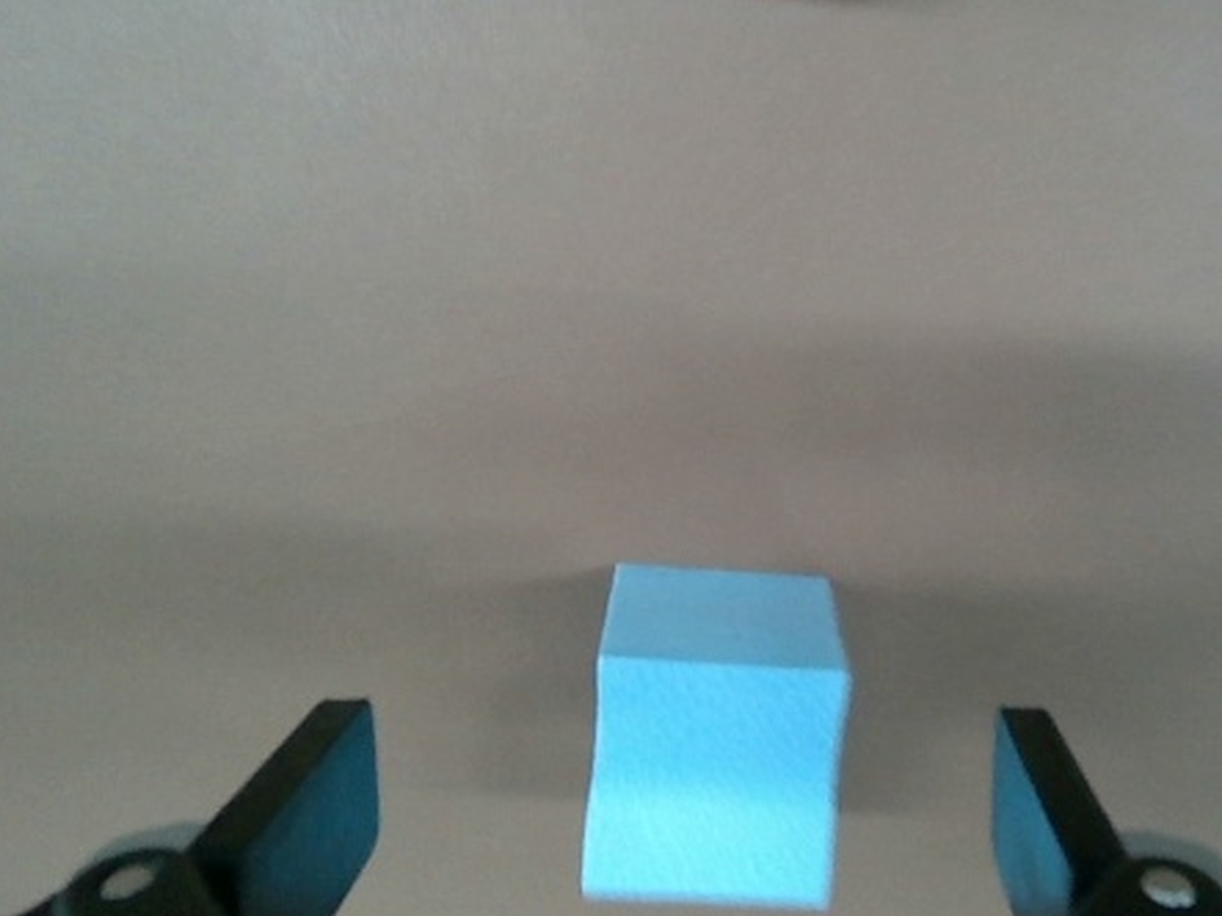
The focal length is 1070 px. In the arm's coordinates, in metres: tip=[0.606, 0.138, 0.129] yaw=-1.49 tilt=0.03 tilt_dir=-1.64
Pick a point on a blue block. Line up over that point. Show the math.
Blue block: pixel (724, 677)
Going straight down, the gripper lands at: (706, 499)
Gap right in the picture: about 0.005 m
Gap up in the picture: about -0.027 m
Picture right, in the arm's axes = (cos(yaw), sin(yaw)) = (cos(-1.49), sin(-1.49)) = (0.081, -0.997)
Picture up, in the arm's axes = (-sin(yaw), cos(yaw)) = (0.997, 0.081)
Move = gap right * picture right + gap up * picture up = 0.005 * (0.081, -0.997) + (-0.027) * (0.997, 0.081) = (-0.027, -0.007) m
Target = tip + move = (0.606, 0.138) + (-0.027, -0.007) = (0.579, 0.131) m
Length of the move = sqrt((-0.027)^2 + (-0.007)^2) = 0.028 m
Lined up already (within 0.02 m)? 0.028 >= 0.02, so no
